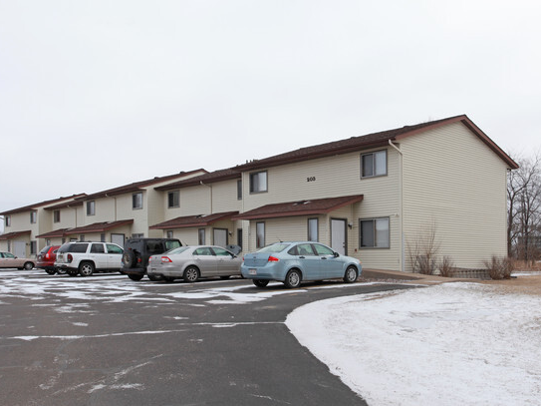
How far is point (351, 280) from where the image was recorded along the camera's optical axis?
18779 millimetres

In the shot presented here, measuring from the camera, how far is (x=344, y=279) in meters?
18.7

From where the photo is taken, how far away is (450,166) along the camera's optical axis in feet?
84.9

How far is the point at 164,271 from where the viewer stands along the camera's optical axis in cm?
2012

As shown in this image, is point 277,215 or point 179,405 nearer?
point 179,405

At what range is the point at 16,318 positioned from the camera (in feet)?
37.0

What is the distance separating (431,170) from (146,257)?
42.9ft

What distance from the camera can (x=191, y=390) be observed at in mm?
5738

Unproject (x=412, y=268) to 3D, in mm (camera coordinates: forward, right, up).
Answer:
(23077, 5978, -2760)

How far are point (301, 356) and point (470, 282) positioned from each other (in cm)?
1221

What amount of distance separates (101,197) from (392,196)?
29250 millimetres

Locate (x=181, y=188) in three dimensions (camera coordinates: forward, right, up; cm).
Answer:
(3856, -625, 105)

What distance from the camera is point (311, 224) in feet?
82.7

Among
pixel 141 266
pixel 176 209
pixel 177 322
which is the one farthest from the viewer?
pixel 176 209

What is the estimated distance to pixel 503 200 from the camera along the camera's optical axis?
29.0 metres

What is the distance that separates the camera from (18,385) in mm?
5965

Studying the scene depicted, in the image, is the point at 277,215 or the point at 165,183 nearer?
the point at 277,215

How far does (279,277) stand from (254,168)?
14.7m

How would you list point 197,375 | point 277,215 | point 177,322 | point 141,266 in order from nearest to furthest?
point 197,375 → point 177,322 → point 141,266 → point 277,215

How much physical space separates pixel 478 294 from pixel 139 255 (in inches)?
524

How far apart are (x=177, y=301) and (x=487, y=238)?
18.9 metres

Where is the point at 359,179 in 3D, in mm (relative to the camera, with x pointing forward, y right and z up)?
(24823, 4006, 1080)

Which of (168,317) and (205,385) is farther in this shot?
(168,317)
